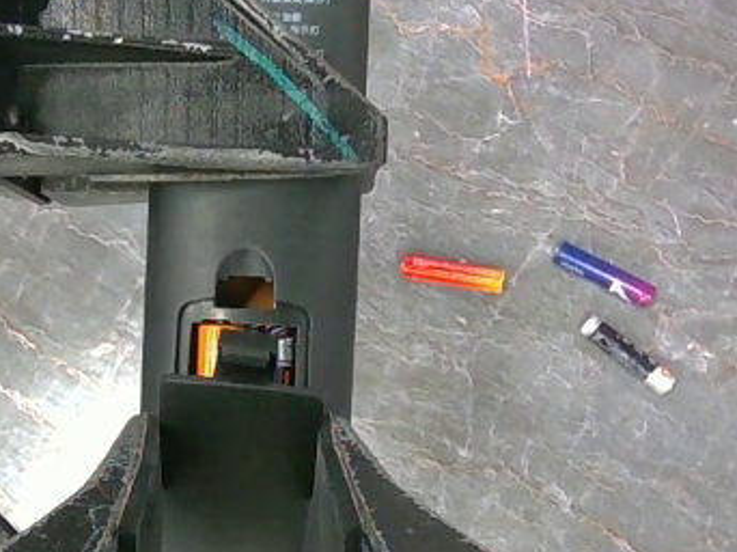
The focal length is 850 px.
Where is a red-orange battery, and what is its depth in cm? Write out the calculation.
Position in the image: (425, 270)
Edges: (401, 265), (505, 283)
Size in pixels = sqrt((505 - 401)^2 + (283 - 265)^2) = 106 px
Actual size: about 4.4 cm
Distance = focal length * actual size / size in pixels = 850 * 4.4 / 106 = 35.3 cm
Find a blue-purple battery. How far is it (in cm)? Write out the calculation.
Position in the image: (569, 257)
Edges: (557, 250), (655, 301)
Size in pixels = sqrt((655 - 557)^2 + (301 - 250)^2) = 110 px
Actual size: about 4.4 cm
Distance = focal length * actual size / size in pixels = 850 * 4.4 / 110 = 34.0 cm
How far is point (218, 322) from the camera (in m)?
0.157
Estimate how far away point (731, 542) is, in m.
0.337
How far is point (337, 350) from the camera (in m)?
0.160
